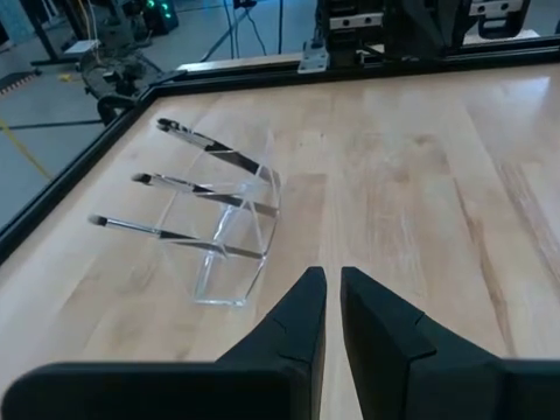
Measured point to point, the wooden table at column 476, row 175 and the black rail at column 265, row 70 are 0.45 m apart.
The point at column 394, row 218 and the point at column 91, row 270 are 0.31 m apart.
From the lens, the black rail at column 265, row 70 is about 0.70 m away.
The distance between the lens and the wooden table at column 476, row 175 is 0.40 m.
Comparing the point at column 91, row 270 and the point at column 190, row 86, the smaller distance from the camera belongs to the point at column 91, row 270.
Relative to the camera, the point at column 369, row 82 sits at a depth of 0.63 m.
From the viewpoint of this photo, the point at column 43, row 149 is 2.60 m away.
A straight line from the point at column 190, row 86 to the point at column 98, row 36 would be 3.40 m long.
